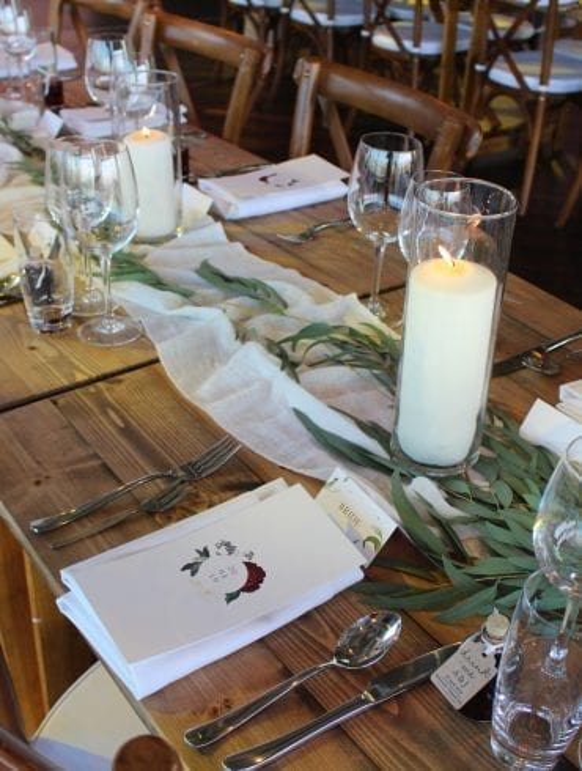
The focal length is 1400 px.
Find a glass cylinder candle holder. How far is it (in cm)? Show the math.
Position in the image: (452, 320)
Edges: (430, 474), (467, 178)
Apparent size = √((467 − 430)² + (474 − 178)²) = 298 px
Real size ≈ 24.5 cm
Distance from the camera = focal length × real size / apparent size = 1400 × 24.5 / 298 = 115.1 cm
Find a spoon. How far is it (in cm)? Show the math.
Position in the image: (345, 656)
Edges: (187, 743), (401, 620)
Apparent size = √((401 − 187)² + (743 − 620)²) = 247 px
Real size ≈ 17.9 cm
Distance from the camera = focal length × real size / apparent size = 1400 × 17.9 / 247 = 101.5 cm
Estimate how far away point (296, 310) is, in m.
1.423
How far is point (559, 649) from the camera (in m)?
0.955
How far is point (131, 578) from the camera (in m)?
1.045
